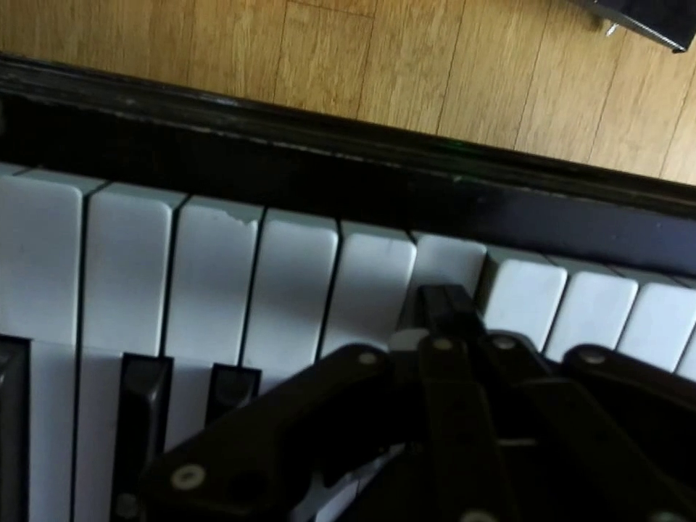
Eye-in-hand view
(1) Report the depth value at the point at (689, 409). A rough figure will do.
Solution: Close to 10 centimetres.
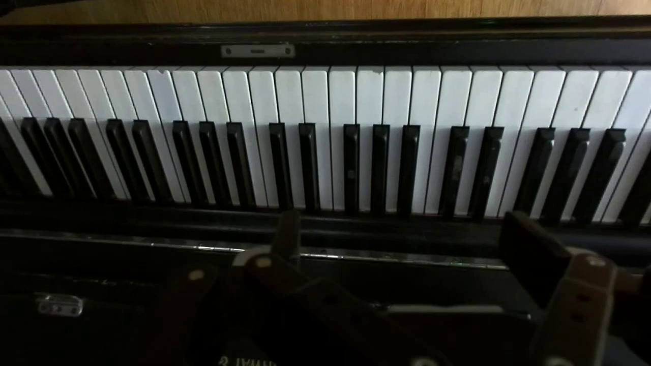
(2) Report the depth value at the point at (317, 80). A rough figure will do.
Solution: Close to 32 centimetres.
